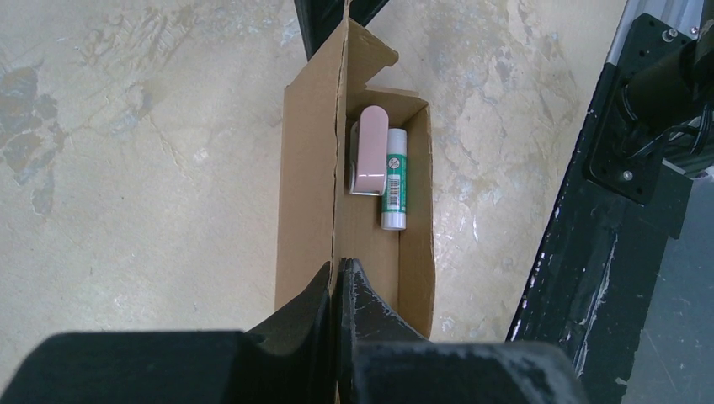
farther from camera: the point at column 232, row 250 or the point at column 400, row 37? point at column 400, row 37
Depth of the point at column 155, row 303 from the viewer (inches)? Leave out the unit. 10.3
If you measured straight from the point at column 596, row 284 to the point at column 681, row 95 with a ruler, what would you get (inches)? Leave out the unit. 6.8
From this vantage point, how far off is the point at column 681, row 95 (inches)? Leave out the unit. 11.5
What's the range from the camera to the point at column 596, row 284 (inches)? Leave out the unit. 12.7
What's the distance to the point at column 439, row 38 from the camera position (inches)? Leave out the unit. 13.5
Please compute the straight-line distance between the point at column 232, row 250 and the point at column 11, row 265. In inches, please. Leave out the unit. 5.8
In this picture, how far from the camera is the point at column 11, row 265 (inches)? Leave out the unit. 9.8
